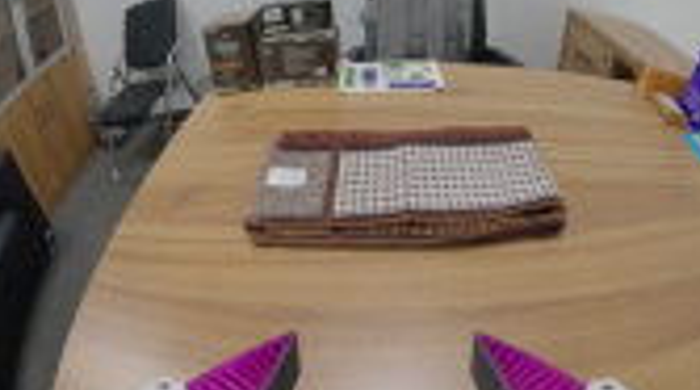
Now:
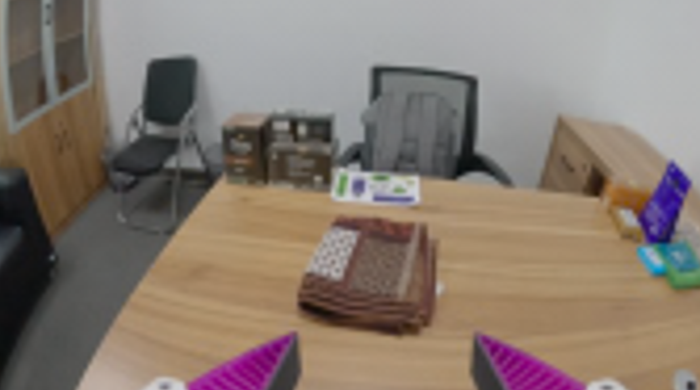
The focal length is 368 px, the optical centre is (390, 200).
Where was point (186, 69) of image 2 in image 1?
[165, 7]
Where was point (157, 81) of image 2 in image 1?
[136, 27]
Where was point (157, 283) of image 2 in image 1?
[137, 219]
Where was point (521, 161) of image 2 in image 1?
[535, 55]
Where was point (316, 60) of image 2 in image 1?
out of view
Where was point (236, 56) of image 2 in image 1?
out of view
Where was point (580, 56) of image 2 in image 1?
out of view
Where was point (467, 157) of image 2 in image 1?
[479, 49]
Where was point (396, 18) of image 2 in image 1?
out of view
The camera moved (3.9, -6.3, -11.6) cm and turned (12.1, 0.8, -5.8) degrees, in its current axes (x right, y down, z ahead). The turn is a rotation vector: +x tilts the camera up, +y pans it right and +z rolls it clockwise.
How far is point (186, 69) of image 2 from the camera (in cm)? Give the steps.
Same point in image 1: (165, 7)
Lens distortion: too large to triangulate
Depth by eye ~ 168.7 cm
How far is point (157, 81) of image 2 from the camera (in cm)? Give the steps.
Same point in image 1: (136, 27)
Lens distortion: too large to triangulate
Depth by eye ~ 171.3 cm
